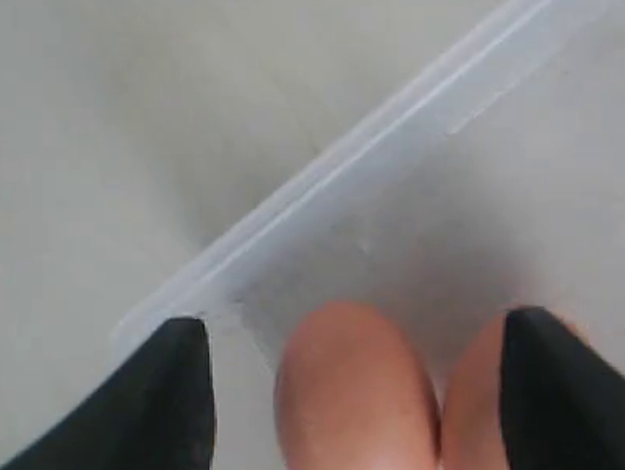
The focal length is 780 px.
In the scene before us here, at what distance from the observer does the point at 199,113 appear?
25.5cm

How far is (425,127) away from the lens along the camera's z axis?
23.2 cm

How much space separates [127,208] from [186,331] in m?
0.160

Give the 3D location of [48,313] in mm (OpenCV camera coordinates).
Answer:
(-89, 26, 275)

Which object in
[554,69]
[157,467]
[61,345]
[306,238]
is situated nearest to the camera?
[157,467]

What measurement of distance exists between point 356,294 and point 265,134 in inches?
2.28

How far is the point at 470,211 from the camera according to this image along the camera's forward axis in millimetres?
230

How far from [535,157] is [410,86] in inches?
1.68

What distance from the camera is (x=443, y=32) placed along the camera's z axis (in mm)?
229

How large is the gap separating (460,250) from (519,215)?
0.020 meters

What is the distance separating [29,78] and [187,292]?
0.094 meters

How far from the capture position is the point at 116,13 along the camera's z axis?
262 mm

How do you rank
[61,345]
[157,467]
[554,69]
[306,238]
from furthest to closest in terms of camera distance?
[61,345], [306,238], [554,69], [157,467]

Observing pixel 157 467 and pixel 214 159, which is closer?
pixel 157 467

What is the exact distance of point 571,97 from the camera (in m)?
0.219

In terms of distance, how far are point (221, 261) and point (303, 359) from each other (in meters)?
0.060

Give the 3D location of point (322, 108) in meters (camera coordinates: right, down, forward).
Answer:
(0.003, -0.039, 0.242)

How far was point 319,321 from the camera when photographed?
0.214 metres

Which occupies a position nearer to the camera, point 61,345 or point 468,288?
point 468,288

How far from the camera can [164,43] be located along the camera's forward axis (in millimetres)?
257

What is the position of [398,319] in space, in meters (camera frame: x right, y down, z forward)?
(0.026, 0.025, 0.238)

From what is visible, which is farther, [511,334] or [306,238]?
[306,238]

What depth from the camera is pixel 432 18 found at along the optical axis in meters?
0.230
